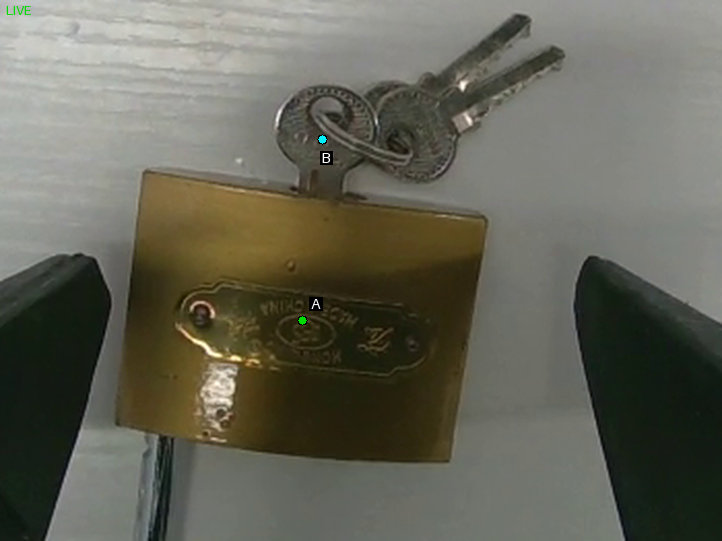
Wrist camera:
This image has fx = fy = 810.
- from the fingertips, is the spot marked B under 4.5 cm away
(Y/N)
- Y
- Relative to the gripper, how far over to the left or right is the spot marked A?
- Left 0.7 cm
